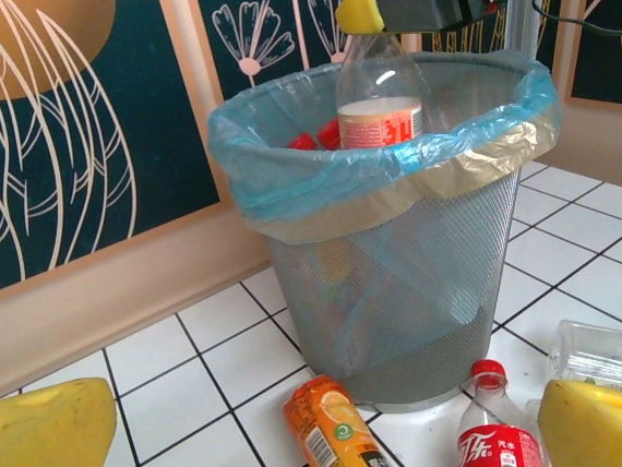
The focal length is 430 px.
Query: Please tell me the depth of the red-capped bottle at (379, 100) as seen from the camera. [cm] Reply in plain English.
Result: From the lens, the red-capped bottle at (379, 100) is about 29.1 centimetres away.
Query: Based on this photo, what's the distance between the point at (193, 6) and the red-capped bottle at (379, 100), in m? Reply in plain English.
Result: The straight-line distance between the point at (193, 6) and the red-capped bottle at (379, 100) is 0.335 metres.
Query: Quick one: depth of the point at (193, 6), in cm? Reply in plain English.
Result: The range from the camera to the point at (193, 6) is 50.9 centimetres.
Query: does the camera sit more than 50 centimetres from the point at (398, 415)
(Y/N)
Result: N
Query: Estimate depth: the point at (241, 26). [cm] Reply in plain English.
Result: The point at (241, 26) appears at a camera distance of 54.6 centimetres.
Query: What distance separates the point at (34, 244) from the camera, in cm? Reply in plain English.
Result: Measured from the camera, the point at (34, 244) is 51.6 centimetres away.
